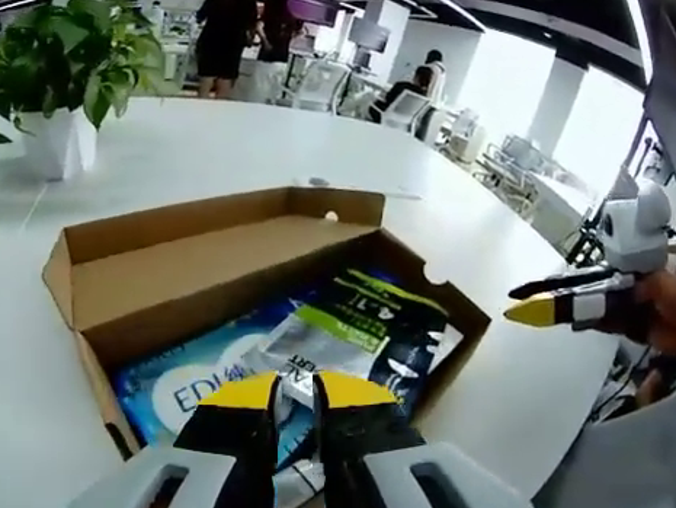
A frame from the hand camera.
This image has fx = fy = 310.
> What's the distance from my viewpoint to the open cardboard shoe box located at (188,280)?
0.202 m.
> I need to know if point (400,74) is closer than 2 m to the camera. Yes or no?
No.
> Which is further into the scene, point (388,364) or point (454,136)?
Point (454,136).
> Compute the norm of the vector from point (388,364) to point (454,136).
4.998 m.
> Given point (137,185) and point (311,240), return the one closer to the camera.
Point (311,240).
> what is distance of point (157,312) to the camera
0.170 m.
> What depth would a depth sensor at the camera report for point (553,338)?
0.422 m.
